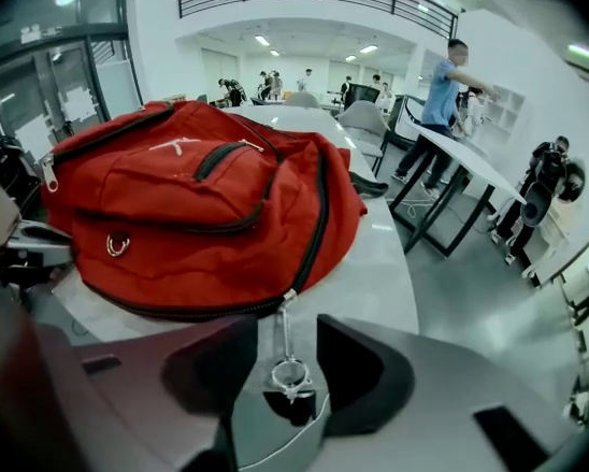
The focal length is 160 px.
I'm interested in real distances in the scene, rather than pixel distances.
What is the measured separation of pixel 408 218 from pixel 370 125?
3.097 ft

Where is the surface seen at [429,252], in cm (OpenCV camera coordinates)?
(117.6, 14.0, 119.9)

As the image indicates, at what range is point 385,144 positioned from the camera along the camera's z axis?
48.98 inches

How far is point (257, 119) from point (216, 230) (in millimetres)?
569

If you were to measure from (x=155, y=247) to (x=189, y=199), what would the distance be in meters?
0.061

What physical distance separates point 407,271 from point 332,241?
89 millimetres

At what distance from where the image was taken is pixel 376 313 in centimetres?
12.4

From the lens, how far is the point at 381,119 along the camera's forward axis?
1192 millimetres

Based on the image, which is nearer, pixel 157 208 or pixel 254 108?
pixel 157 208

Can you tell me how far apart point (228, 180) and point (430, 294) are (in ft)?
4.637

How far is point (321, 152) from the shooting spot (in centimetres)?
22.9

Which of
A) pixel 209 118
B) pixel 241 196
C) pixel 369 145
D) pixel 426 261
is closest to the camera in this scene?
pixel 241 196

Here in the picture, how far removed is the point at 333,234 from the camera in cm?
15.5

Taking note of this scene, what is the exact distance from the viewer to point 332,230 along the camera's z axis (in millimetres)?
158

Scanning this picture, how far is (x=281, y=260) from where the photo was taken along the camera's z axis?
4.56 inches

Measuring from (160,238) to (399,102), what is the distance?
13.293 feet

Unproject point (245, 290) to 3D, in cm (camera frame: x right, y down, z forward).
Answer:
(-3.6, 4.1, 11.5)

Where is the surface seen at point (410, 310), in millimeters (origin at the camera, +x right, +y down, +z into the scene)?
(107, 68, 125)

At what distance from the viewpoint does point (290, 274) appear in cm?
11.9

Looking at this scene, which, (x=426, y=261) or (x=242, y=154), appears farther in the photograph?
(x=426, y=261)

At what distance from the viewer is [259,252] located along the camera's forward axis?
0.115m

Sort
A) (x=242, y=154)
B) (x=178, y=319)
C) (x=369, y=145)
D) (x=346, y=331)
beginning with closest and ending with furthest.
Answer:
(x=346, y=331) → (x=178, y=319) → (x=242, y=154) → (x=369, y=145)

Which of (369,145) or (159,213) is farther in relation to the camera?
(369,145)
